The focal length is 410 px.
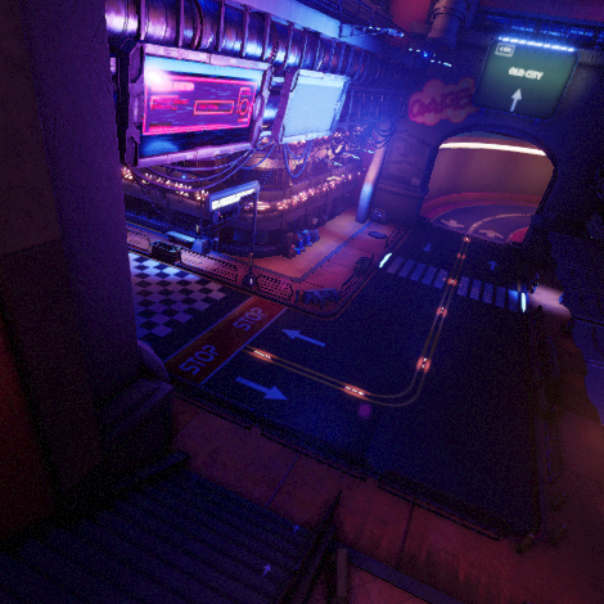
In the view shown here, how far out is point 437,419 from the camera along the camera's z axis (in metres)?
20.4

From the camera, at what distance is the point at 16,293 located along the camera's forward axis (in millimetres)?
7537

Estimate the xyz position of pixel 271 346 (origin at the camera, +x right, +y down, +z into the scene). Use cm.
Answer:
(-174, 271, 2409)

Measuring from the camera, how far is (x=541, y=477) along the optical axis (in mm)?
17598

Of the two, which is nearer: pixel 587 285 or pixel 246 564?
pixel 246 564

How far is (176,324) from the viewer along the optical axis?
2473 centimetres

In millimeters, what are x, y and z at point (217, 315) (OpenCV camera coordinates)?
(-5270, 986, 26234)

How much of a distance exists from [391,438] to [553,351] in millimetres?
14706

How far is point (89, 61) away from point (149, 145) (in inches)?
149

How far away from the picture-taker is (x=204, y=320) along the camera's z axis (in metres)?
25.5

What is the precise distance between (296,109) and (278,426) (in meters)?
14.7

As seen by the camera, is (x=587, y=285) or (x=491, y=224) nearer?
(x=587, y=285)

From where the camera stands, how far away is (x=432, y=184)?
185 ft

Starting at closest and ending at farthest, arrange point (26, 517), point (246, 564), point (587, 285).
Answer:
point (26, 517) < point (246, 564) < point (587, 285)

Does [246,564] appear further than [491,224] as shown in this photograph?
No

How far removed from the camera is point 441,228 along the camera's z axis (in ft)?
166

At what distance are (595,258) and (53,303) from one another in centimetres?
3287

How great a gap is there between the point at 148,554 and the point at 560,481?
17.4 m

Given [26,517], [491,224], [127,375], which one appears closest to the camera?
[26,517]

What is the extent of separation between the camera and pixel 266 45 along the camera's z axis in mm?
16774

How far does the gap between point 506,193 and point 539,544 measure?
6703 centimetres

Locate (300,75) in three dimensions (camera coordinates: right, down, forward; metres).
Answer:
(-0.03, -9.66, 18.74)

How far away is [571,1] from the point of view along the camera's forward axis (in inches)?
1484
